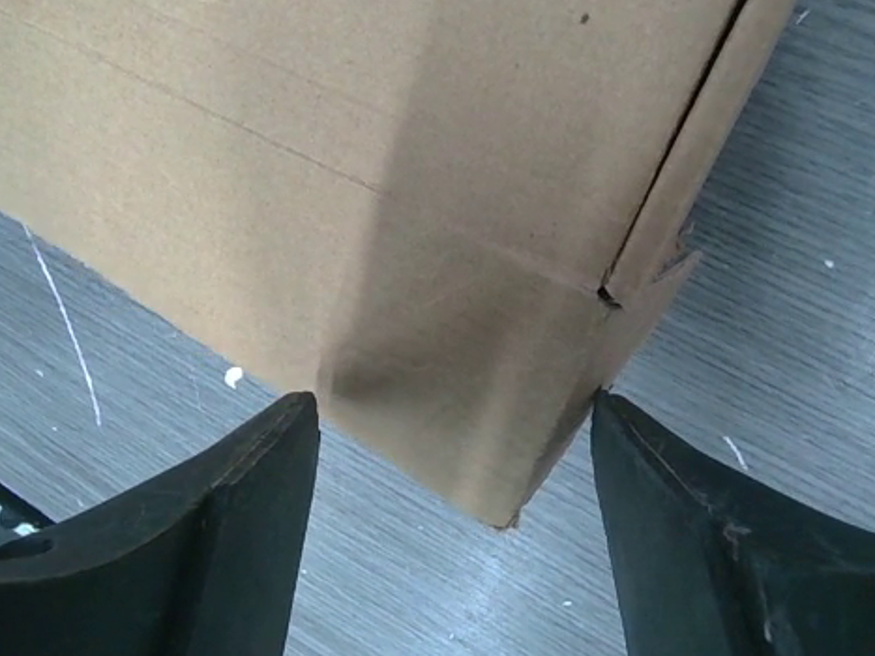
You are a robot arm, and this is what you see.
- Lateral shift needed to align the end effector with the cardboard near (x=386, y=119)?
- Left by 0.4 inches.
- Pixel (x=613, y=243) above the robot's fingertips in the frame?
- Yes.
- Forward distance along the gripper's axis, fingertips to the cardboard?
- 0.7 inches.
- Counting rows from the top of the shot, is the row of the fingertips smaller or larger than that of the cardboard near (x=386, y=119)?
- Larger.
